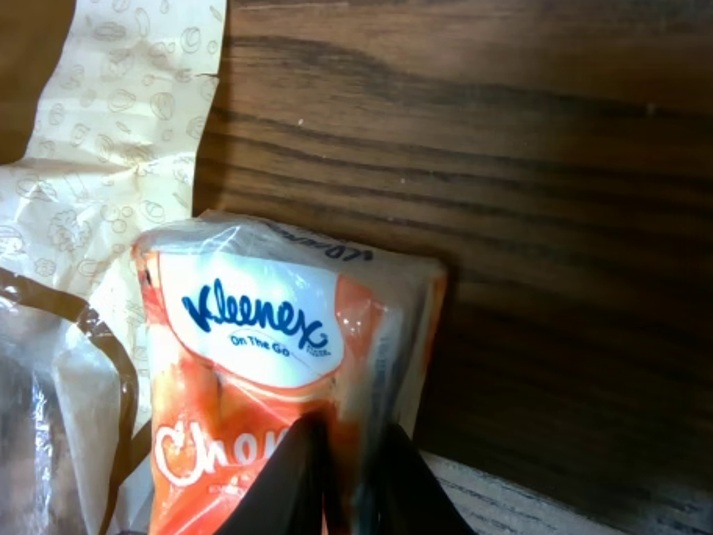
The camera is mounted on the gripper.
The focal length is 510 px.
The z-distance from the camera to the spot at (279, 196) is 0.102 m.
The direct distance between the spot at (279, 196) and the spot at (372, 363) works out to 0.043 m.
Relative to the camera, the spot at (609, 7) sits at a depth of 0.068 m.
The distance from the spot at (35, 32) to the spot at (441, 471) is 0.133 m.
